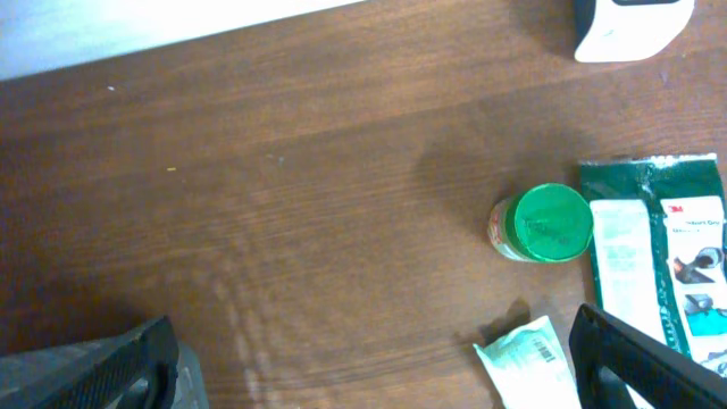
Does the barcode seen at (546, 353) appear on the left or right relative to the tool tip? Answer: Right
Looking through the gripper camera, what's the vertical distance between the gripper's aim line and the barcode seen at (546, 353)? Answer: Down by 201 mm
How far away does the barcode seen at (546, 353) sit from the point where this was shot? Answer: About 339 mm
